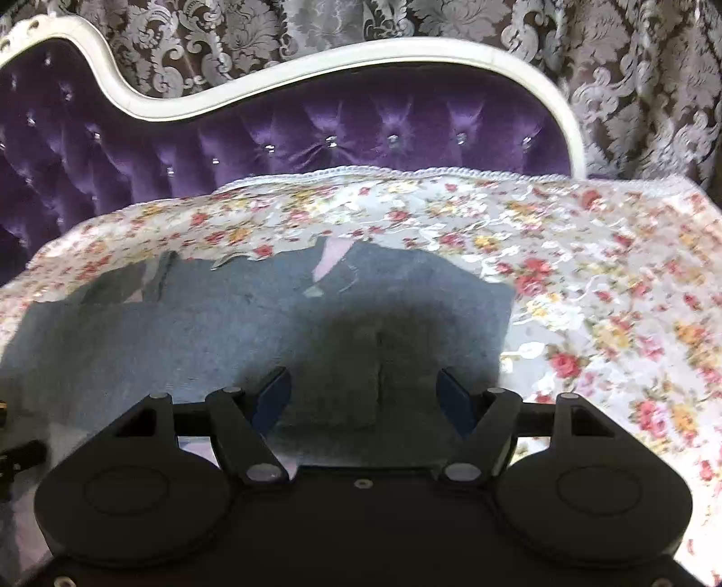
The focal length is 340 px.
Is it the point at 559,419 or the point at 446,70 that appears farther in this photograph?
the point at 446,70

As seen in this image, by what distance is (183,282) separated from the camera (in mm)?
263

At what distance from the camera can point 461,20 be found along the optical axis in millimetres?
341

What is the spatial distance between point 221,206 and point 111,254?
0.540 feet

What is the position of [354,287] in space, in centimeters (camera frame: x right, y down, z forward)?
(-0.7, -0.6, 23.6)

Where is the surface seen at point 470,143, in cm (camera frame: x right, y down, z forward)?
(14.4, -20.8, 41.0)

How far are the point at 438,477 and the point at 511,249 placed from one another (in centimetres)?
25.2

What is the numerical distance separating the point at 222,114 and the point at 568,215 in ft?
1.598

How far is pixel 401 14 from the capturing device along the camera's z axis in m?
0.353

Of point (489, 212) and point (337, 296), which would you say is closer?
point (337, 296)

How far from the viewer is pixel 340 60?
0.382 metres

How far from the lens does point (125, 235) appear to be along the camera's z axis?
366mm

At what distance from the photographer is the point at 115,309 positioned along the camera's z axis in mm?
239

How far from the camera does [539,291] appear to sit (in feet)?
0.736

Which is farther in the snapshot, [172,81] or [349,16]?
[172,81]

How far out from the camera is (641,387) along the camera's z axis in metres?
0.150

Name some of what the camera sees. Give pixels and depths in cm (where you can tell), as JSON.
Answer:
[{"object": "sweater", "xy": [226, 330], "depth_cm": 21.3}, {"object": "patterned grey curtain", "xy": [632, 68]}, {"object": "floral cloth", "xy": [609, 316], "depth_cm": 19.7}]

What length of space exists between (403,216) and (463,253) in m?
0.084
